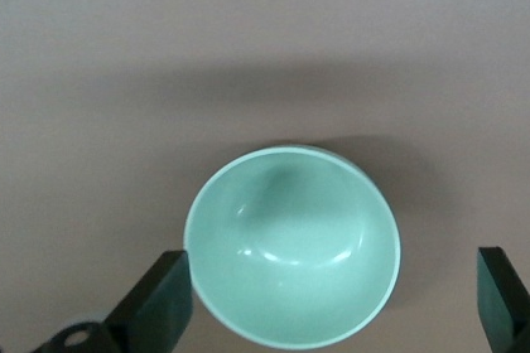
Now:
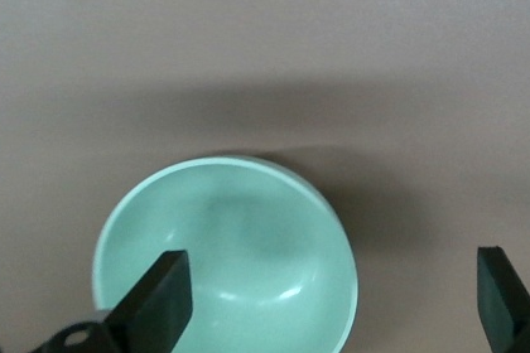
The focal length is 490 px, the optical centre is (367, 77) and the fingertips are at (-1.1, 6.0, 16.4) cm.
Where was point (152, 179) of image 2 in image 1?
[228, 167]
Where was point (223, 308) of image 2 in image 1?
[285, 271]
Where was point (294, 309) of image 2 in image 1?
[345, 270]
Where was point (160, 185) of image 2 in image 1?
[235, 169]
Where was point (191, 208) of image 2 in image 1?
[257, 187]
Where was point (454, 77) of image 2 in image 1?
[476, 71]
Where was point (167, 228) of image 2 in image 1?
[239, 204]
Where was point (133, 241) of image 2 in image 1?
[212, 215]
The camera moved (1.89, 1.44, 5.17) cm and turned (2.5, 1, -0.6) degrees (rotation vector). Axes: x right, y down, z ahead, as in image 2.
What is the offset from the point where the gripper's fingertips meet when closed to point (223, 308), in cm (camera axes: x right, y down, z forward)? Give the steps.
In image 1: (285, 271)
Lens distortion: small
With the camera's turn undone = (285, 271) rotated by (-2.5, -1, 0.6) degrees = (272, 296)
Shift in x = 272 - 223 = 49 px
Pixels from centre = 272 - 367 = -95 px
Depth = (focal length × move right - pixels from centre × move ahead) / shift = (490 × 1.89 - (-95) × 5.17) / 49 = (926.1 - (-491.15)) / 49 = 1417.25 / 49 = 28.9 cm
Right of the camera = (x - centre x) × depth / focal length = (223 - 367) × 28.9 / 490 = -8.5 cm
Down from the camera = (y - centre y) × depth / focal length = (308 - 77) × 28.9 / 490 = 13.6 cm
From the fingertips = (right, down, depth) - fingertips = (-8.5, 13.6, 28.9) - (-1.1, 6.0, 16.4) = (-7.4, 7.6, 12.5) cm
Would closing now pinch that exact spot? no
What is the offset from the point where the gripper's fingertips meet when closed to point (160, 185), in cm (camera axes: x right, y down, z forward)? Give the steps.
In image 1: (235, 169)
Lens distortion: small
With the camera's turn undone = (235, 169) rotated by (-2.5, -1, 0.6) degrees = (223, 190)
Shift in x = 223 - 160 = 63 px
Pixels from centre = 223 - 367 = -144 px
Depth = (focal length × move right - pixels from centre × move ahead) / shift = (490 × 1.89 - (-144) × 5.17) / 63 = (926.1 - (-744.48)) / 63 = 1670.58 / 63 = 26.5 cm
Right of the camera = (x - centre x) × depth / focal length = (160 - 367) × 26.5 / 490 = -11.2 cm
Down from the camera = (y - centre y) × depth / focal length = (185 - 77) × 26.5 / 490 = 5.8 cm
From the fingertips = (right, down, depth) - fingertips = (-11.2, 5.8, 26.5) - (-1.1, 6.0, 16.4) = (-10.1, -0.2, 10.1) cm
Would closing now pinch that exact spot? no
